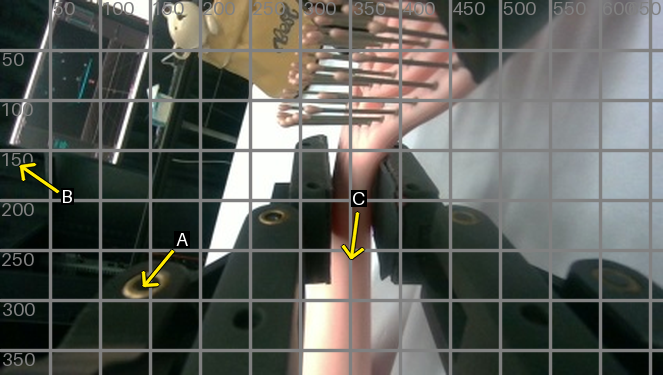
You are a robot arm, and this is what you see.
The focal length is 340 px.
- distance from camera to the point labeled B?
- Approximately 65.2 inches.
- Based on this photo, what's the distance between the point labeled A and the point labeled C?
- Approximately 2.2 inches.
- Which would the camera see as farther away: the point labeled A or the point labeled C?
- The point labeled C.
